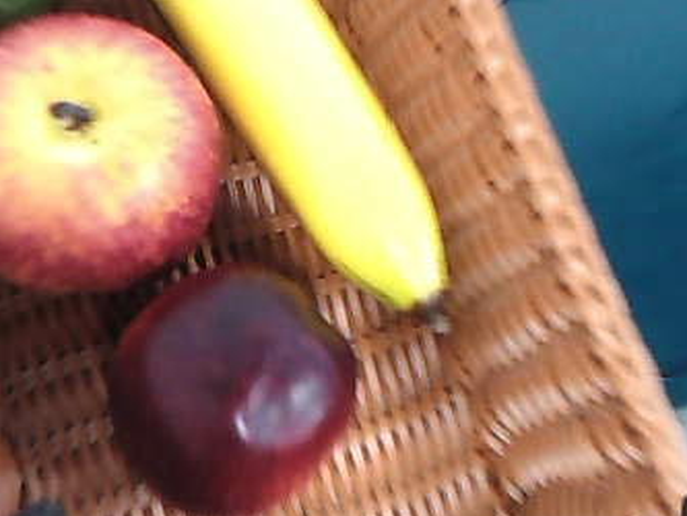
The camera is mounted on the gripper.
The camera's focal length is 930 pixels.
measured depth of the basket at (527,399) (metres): 0.26
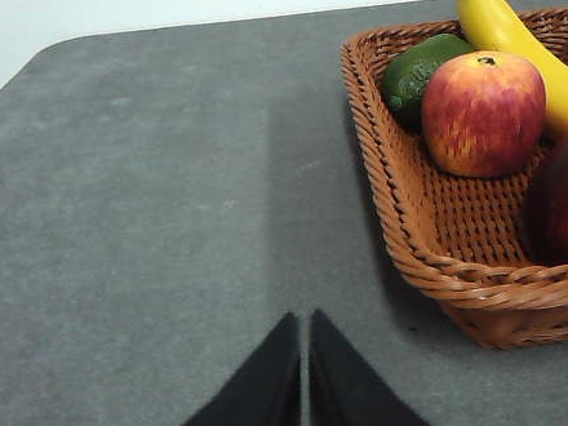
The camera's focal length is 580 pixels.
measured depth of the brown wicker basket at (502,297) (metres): 0.22
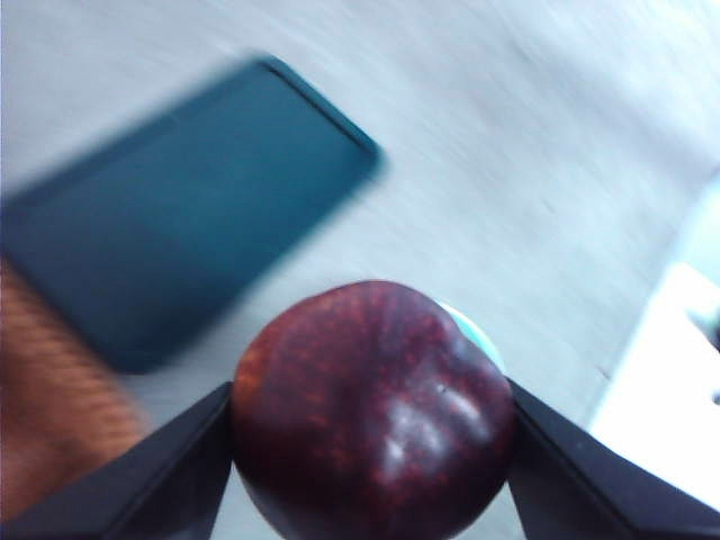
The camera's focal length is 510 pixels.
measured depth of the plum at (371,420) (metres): 0.08
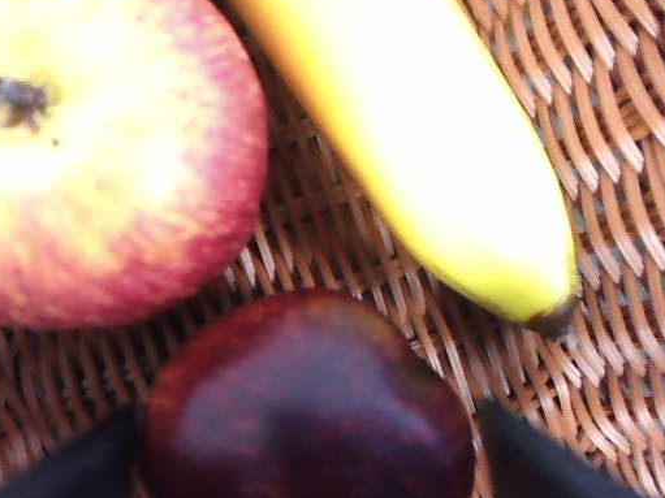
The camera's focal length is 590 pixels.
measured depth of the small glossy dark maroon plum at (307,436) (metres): 0.09
